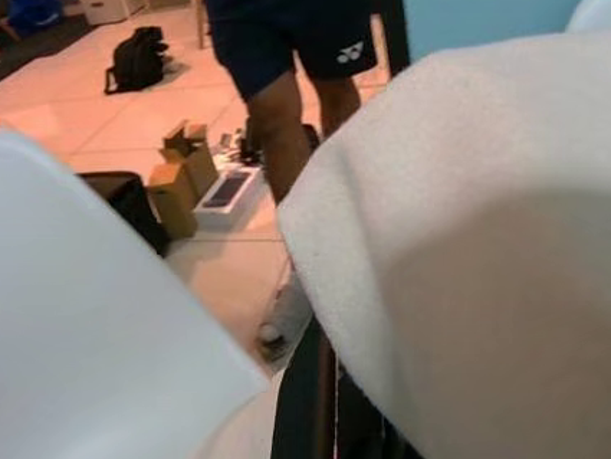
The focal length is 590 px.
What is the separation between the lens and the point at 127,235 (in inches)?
26.54

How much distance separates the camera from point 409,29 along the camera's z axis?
1.950 feet

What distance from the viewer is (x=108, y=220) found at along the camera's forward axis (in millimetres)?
664

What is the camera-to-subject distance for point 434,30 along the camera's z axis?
1.917 feet

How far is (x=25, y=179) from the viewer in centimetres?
63.5

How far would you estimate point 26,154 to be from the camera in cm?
63.6
